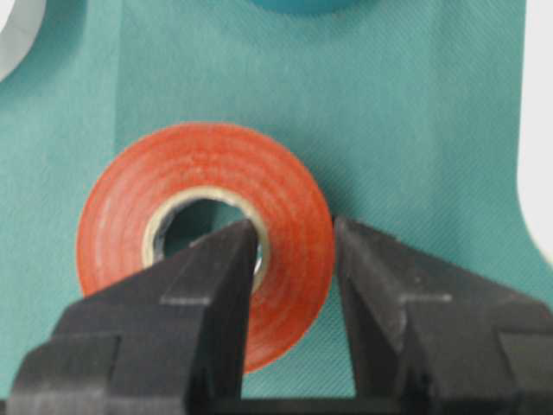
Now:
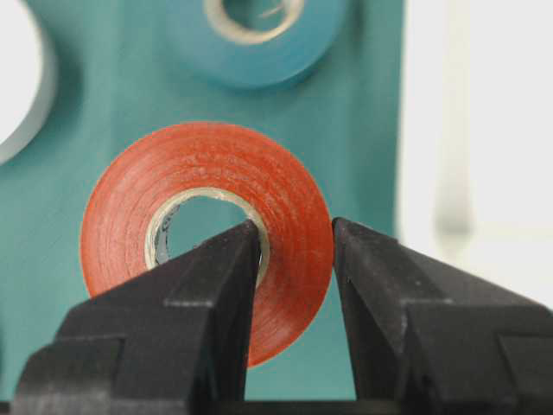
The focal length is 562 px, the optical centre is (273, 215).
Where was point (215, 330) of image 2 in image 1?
on the gripper
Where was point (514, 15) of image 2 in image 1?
out of view
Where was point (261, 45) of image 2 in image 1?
out of view
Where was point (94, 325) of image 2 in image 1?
on the gripper
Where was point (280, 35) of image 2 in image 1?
out of view
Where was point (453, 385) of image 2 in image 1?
on the gripper
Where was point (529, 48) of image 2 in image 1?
out of view
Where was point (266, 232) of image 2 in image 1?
moved
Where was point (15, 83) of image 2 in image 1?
out of view
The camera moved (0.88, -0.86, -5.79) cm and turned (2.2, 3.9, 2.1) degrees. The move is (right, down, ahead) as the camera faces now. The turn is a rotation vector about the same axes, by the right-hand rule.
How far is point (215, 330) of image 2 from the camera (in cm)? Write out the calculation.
Match in image 1: it moves with the camera, so can't triangulate
Depth by eye ≈ 9.0 cm
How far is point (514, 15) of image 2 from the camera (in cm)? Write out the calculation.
Match in image 1: out of view, so can't triangulate
Depth by eye ≈ 24.6 cm
